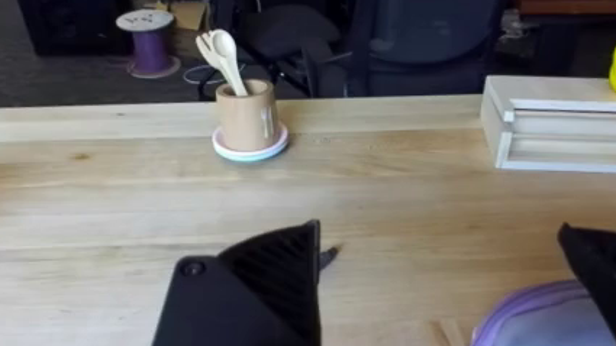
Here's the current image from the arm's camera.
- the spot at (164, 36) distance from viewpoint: 2.97 metres
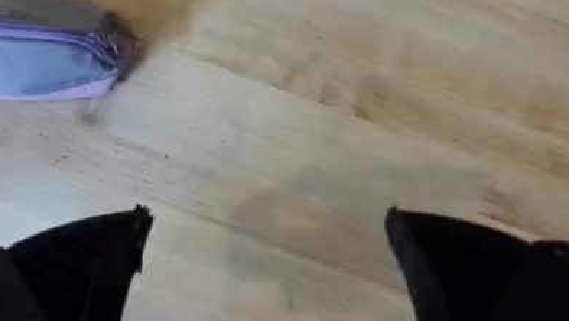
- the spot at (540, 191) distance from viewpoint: 0.49 metres
